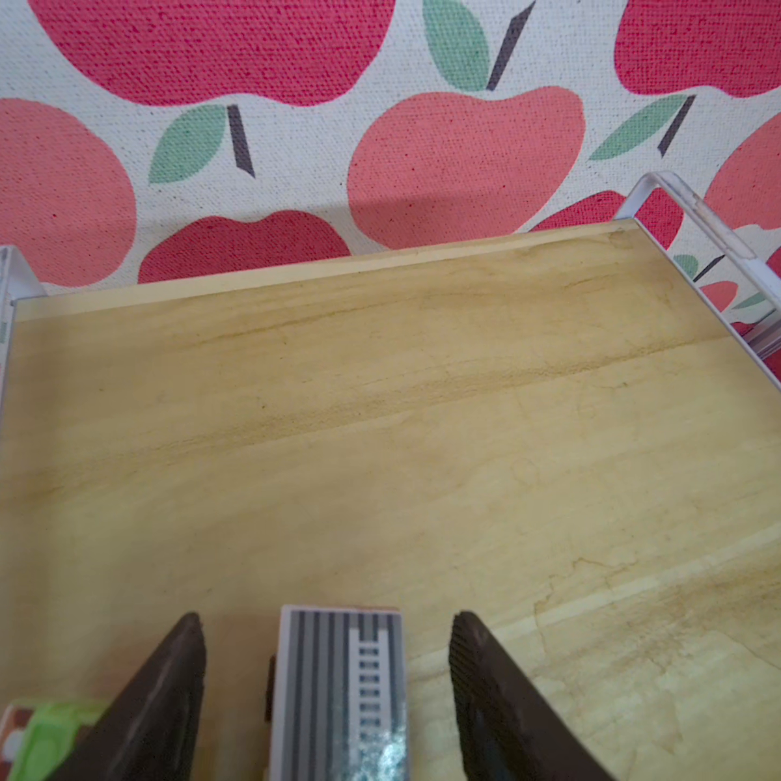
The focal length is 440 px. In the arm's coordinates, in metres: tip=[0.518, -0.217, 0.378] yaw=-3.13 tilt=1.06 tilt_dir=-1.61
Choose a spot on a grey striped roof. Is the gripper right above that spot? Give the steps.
Grey striped roof: at (344, 683)
Going straight down, the gripper lands at: (331, 629)
Offset right in the image ~ 0.002 m
Offset up in the image ~ -0.010 m
Image right, in the arm's axes = (cos(yaw), sin(yaw)) = (cos(-3.13), sin(-3.13)) = (-1.000, -0.012)
Image up, in the arm's axes = (-sin(yaw), cos(yaw)) = (0.012, -1.000)
Move = offset right * image right + offset up * image up = 0.002 * (-1.000, -0.012) + (-0.010) * (0.012, -1.000) = (-0.002, 0.010) m
New position = tip + move = (0.518, -0.217) + (-0.002, 0.010) = (0.516, -0.207) m
Length of the move = sqrt((-0.002)**2 + 0.010**2) = 0.010 m
Lined up (within 0.02 m)? 0.010 < 0.02, so yes
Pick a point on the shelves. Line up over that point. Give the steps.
Shelves: at (392, 405)
Going straight down, the gripper lands at: (331, 629)
Offset right in the image ~ 0.024 m
Offset up in the image ~ 0.069 m
Image right, in the arm's axes = (cos(yaw), sin(yaw)) = (cos(-3.13), sin(-3.13)) = (-1.000, -0.012)
Image up, in the arm's axes = (-sin(yaw), cos(yaw)) = (0.012, -1.000)
Move = offset right * image right + offset up * image up = 0.024 * (-1.000, -0.012) + 0.069 * (0.012, -1.000) = (-0.023, -0.069) m
New position = tip + move = (0.518, -0.217) + (-0.023, -0.069) = (0.495, -0.286) m
Length of the move = sqrt((-0.023)**2 + (-0.069)**2) = 0.073 m
Lined up before the move (within 0.02 m)? 0.073 >= 0.02, so no
